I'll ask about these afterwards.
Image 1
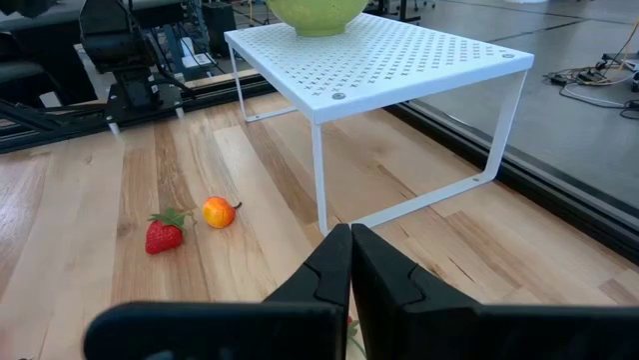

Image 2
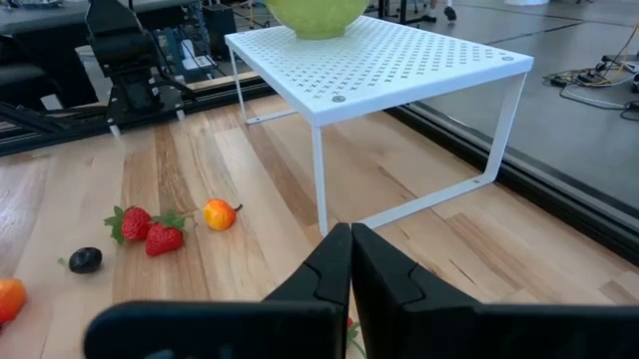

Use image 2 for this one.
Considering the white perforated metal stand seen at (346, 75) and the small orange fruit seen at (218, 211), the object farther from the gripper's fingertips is the small orange fruit.
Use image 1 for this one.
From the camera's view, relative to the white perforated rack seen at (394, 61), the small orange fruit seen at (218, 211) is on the left.
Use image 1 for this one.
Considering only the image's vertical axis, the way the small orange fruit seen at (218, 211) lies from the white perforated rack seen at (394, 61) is down.
